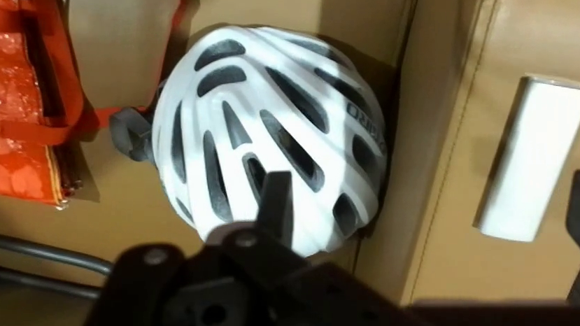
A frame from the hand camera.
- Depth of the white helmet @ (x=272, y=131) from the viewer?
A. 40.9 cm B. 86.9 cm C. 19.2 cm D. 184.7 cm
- A
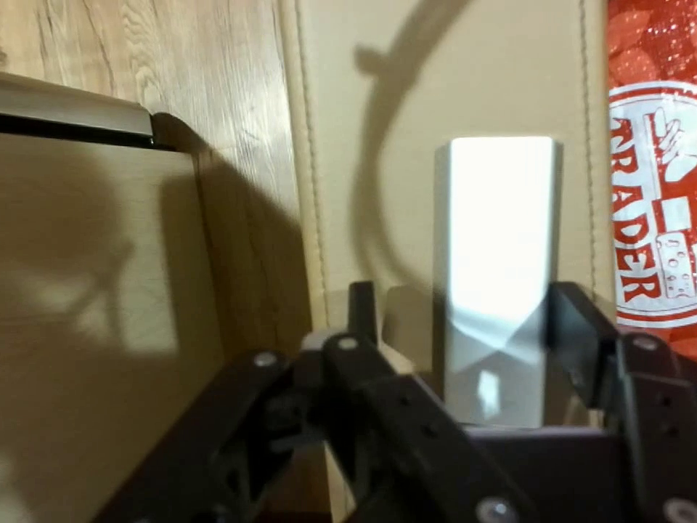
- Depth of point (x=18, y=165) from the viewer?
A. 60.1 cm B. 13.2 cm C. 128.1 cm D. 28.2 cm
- A
